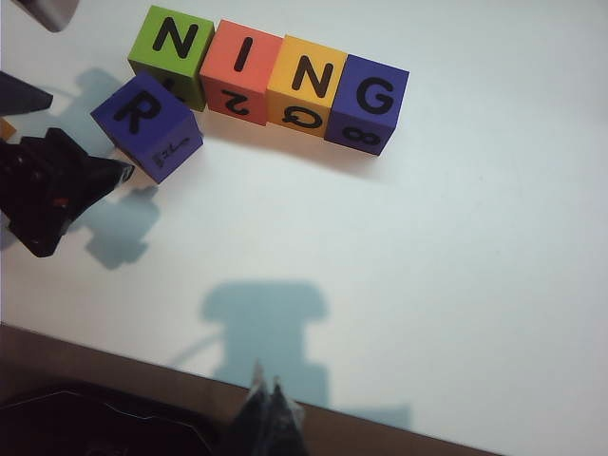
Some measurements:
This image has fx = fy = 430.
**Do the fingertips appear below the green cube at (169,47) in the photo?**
Yes.

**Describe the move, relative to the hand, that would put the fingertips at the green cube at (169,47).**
From the current fingertip position, the green cube at (169,47) is reached by moving 10.2 centimetres to the left, 2.6 centimetres up and 28.3 centimetres forward.

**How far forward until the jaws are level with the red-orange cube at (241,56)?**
Counting only the direction the gripper points, the red-orange cube at (241,56) is ahead of the jaw tips by 28.5 centimetres.

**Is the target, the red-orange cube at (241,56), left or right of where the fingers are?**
Relative to the end effector, the red-orange cube at (241,56) falls on the left.

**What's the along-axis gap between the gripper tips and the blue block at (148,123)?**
Along the tool axis, the blue block at (148,123) sits beyond the tool tip by 23.7 centimetres.

